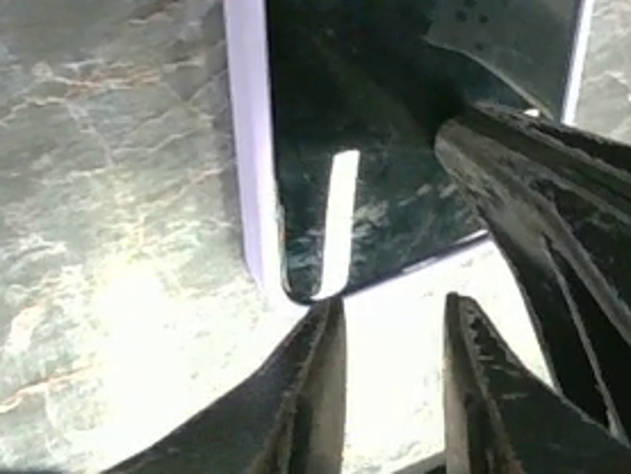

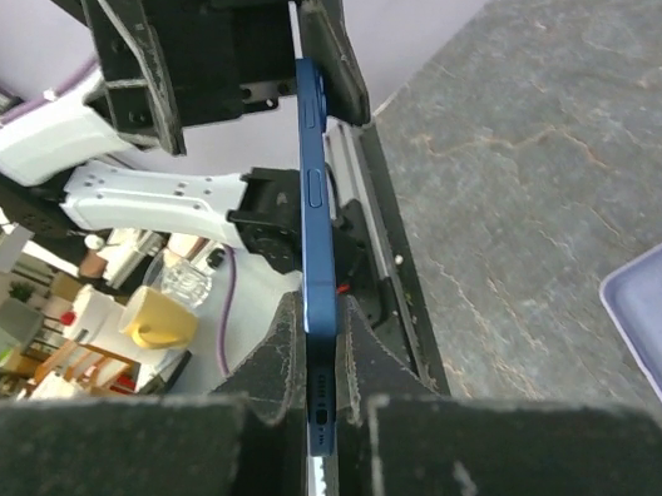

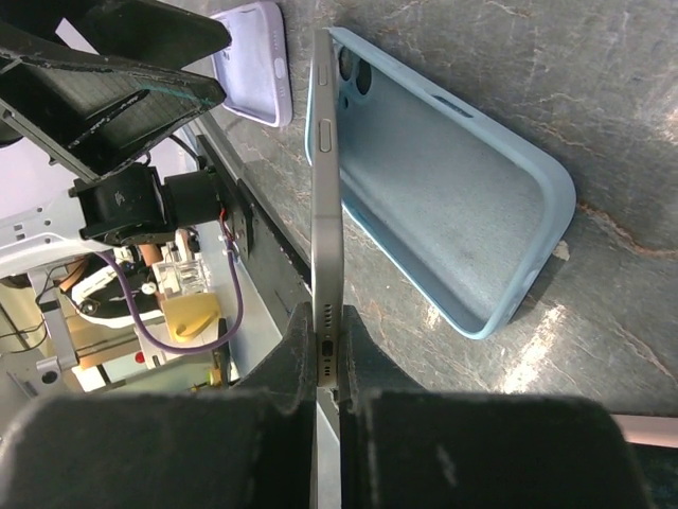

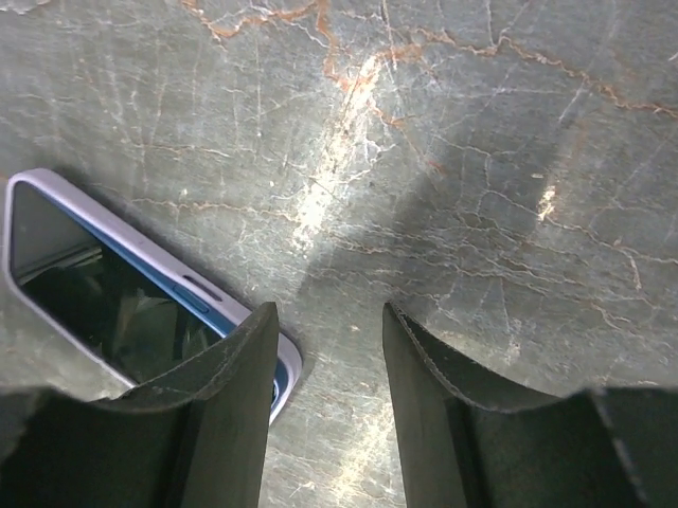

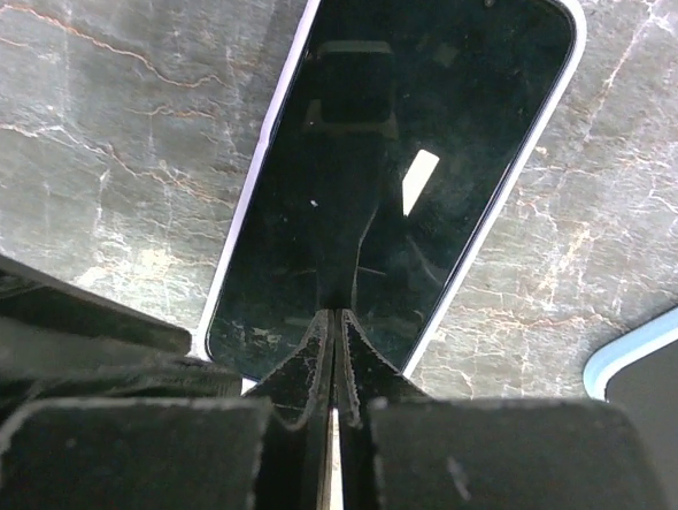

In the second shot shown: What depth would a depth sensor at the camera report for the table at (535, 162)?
around 42.4 centimetres
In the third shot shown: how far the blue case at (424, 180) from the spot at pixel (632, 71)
around 8.4 centimetres
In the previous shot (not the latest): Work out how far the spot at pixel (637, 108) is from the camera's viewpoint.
around 10.6 centimetres
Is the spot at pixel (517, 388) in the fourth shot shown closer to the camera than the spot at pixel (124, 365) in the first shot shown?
yes
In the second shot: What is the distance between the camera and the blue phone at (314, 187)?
around 14.0 centimetres
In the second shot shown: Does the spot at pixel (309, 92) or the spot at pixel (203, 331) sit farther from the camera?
the spot at pixel (203, 331)
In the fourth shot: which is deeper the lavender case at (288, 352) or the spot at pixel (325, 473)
the spot at pixel (325, 473)
